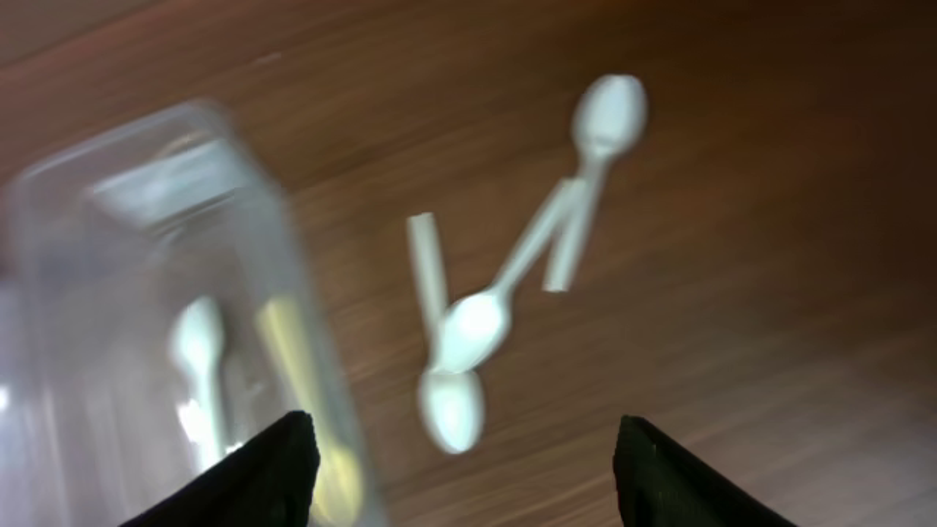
Operator: With a tolerance of 4 cm, is the gripper pointed at the white spoon handle at [554, 207]?
Robot: No.
Operator: How deep is the white spoon handle at [554, 207] relative to the fingertips, in the gripper's pointing direction? Give it in cm.
Robot: 26.4 cm.
